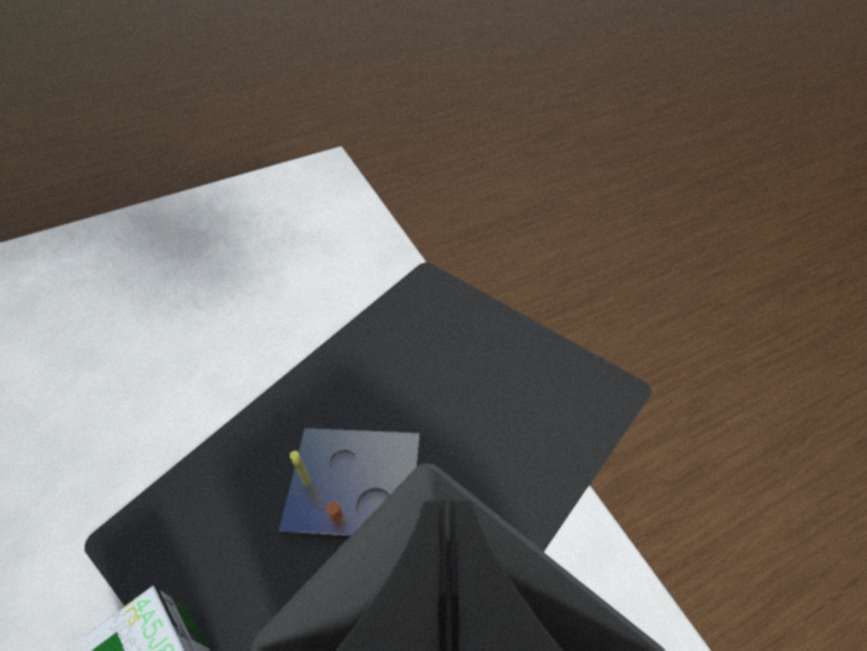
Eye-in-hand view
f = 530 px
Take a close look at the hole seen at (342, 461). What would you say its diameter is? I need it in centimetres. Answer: 2.0
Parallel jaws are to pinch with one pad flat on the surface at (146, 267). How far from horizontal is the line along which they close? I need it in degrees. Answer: 90
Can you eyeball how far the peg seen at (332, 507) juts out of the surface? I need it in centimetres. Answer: 1.6
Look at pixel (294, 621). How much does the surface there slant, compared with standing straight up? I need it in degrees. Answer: 0
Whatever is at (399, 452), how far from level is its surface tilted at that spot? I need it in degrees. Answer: 0
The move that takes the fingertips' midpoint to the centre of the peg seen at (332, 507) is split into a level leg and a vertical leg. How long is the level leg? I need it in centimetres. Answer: 12.4
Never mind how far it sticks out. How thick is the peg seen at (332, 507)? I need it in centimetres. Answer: 0.9
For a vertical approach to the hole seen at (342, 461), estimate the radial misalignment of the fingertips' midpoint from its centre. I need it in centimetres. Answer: 15.9
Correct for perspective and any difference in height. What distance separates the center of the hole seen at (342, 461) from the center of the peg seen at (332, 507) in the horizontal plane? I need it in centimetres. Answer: 4.2
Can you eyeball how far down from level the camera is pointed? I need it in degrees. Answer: 49
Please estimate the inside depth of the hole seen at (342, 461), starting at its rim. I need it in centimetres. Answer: 0.5
